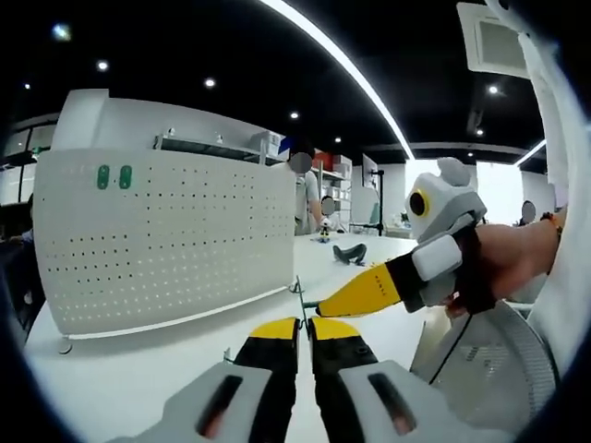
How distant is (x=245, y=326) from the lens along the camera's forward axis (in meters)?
0.380

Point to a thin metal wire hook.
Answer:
[299, 291]

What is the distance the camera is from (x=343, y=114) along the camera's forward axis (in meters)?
3.499

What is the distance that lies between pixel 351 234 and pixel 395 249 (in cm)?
77.2

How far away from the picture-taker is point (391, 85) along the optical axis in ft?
7.430

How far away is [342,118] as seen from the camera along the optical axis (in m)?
3.673

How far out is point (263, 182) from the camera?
507 mm

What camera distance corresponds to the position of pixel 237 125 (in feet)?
9.816

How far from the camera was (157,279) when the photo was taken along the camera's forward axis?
1.015ft

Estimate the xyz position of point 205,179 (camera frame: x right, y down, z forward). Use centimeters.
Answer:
(-20.6, -10.1, 38.1)

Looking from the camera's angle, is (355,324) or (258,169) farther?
(258,169)

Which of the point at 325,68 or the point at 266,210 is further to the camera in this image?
the point at 325,68

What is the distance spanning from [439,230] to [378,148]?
18.644ft

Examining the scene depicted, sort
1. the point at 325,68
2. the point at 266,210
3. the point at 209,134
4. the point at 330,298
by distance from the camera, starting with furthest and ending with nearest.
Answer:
the point at 209,134 → the point at 325,68 → the point at 266,210 → the point at 330,298

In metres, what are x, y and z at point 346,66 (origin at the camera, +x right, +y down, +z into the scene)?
(0.501, -1.719, 1.543)

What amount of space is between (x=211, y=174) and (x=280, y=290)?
0.397m

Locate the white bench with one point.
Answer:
(138, 369)

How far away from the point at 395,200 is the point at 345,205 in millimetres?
1702

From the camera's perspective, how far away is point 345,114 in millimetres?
3499
